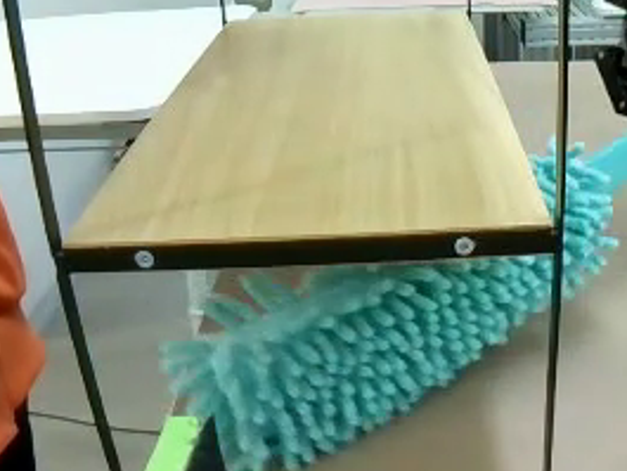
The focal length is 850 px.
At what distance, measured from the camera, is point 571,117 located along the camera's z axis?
885 millimetres

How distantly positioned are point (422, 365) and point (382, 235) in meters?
0.14

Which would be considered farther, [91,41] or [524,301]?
[91,41]

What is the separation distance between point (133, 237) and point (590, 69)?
85.5 centimetres

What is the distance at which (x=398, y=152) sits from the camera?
398 mm

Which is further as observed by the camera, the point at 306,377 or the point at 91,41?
the point at 91,41

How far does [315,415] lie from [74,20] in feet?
4.46

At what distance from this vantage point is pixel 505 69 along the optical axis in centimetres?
104.4

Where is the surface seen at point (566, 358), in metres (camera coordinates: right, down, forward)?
(0.154, 0.077, 0.505)

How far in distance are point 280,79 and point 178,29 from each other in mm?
957

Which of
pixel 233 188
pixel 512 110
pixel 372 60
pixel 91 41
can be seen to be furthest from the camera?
pixel 91 41

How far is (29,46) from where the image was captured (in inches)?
55.79

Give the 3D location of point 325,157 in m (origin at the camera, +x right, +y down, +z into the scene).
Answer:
(0.005, -0.037, 0.402)

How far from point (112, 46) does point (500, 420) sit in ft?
3.53

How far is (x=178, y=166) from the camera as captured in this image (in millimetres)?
405

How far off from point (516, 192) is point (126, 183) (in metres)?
0.18

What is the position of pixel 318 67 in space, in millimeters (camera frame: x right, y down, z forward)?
(2, -107, 538)

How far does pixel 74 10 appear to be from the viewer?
9.071 feet

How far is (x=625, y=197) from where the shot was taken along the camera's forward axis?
2.305 feet

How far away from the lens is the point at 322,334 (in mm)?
417

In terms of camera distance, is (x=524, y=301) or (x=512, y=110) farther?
(x=512, y=110)

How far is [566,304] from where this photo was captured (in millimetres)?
563

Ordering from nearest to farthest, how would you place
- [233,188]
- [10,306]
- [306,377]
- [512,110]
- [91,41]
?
[233,188] → [306,377] → [10,306] → [512,110] → [91,41]
